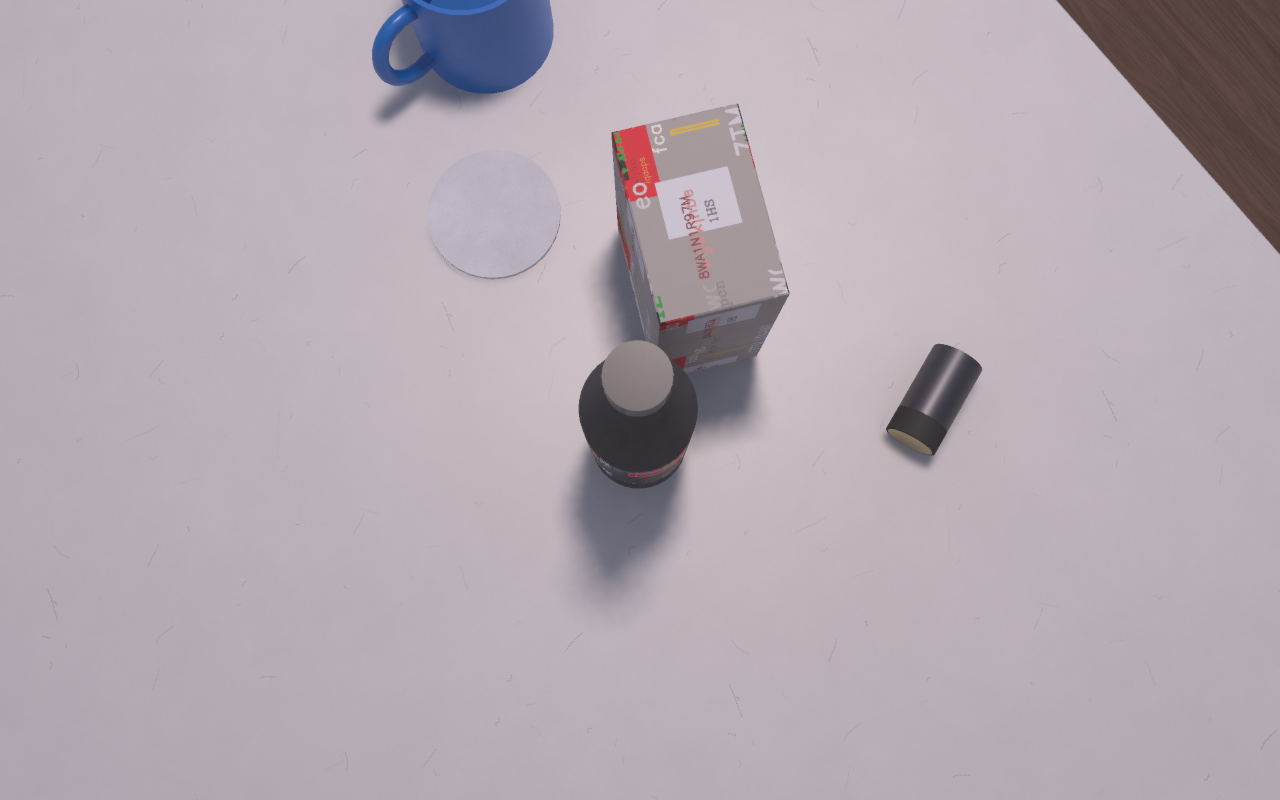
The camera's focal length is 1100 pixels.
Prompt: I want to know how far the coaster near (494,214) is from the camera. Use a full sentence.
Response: The coaster near (494,214) lies at roughly 70.5 cm from the camera.

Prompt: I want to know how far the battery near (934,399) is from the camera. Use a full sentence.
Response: The battery near (934,399) lies at roughly 65.7 cm from the camera.

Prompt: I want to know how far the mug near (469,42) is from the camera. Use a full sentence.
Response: The mug near (469,42) lies at roughly 65.2 cm from the camera.

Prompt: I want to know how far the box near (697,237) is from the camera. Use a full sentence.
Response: The box near (697,237) lies at roughly 54.1 cm from the camera.

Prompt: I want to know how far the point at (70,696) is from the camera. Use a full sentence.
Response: The point at (70,696) lies at roughly 66.3 cm from the camera.

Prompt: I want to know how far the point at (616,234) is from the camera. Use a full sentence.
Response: The point at (616,234) lies at roughly 70.7 cm from the camera.

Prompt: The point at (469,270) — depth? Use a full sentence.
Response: Looking through the camera, the point at (469,270) is about 69.9 cm away.

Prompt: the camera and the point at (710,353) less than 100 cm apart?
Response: Yes.

